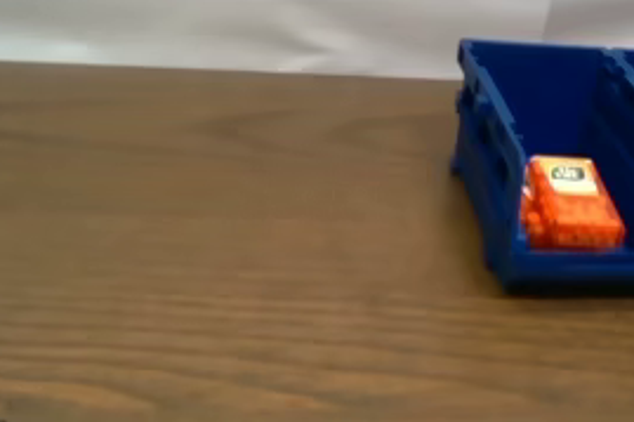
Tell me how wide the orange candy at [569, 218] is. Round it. 5 centimetres
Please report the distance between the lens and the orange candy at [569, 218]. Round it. 38 centimetres
